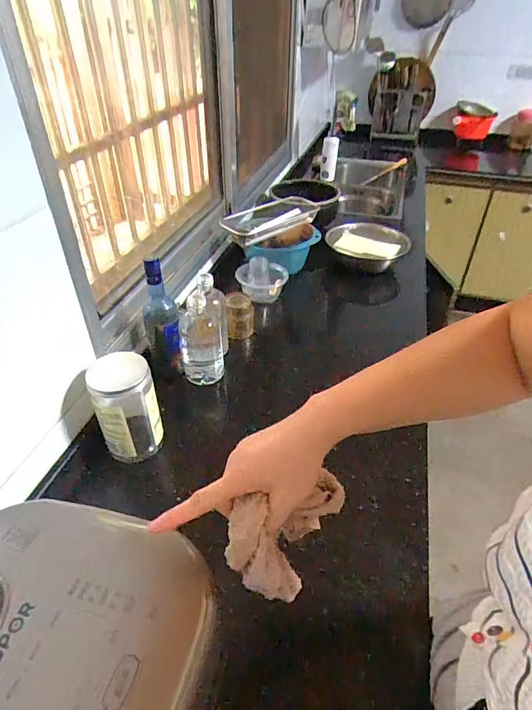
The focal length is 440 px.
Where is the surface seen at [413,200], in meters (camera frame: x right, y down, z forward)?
(0.756, -0.789, 2.248)

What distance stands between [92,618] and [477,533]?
1395 millimetres

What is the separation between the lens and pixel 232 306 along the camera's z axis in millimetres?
977

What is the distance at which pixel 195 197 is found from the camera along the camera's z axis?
4.282ft

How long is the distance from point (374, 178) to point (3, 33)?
1.816 meters

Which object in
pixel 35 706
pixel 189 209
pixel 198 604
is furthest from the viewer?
pixel 189 209

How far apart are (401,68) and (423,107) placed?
0.285 meters

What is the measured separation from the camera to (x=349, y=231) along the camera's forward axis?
52.04 inches

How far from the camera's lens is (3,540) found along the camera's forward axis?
15.99 inches

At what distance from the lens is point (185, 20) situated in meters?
1.301

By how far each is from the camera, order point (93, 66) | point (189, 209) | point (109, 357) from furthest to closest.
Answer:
point (189, 209)
point (93, 66)
point (109, 357)

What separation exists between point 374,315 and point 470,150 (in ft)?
4.663

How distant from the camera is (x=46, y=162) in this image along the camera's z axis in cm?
59.7

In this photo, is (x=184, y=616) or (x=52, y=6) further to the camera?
(x=52, y=6)

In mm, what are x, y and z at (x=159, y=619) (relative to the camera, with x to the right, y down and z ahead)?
(-85, 210, 349)

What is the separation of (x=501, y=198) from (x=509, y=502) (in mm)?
1359

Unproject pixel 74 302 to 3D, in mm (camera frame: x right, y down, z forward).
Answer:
(-298, -82, 686)

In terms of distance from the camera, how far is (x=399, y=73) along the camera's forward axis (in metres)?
2.059

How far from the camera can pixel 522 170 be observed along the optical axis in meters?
2.241

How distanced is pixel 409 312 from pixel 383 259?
9.27 inches

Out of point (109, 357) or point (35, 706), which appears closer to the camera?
point (35, 706)

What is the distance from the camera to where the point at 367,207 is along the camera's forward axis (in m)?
1.967

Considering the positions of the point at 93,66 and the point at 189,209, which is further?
the point at 189,209
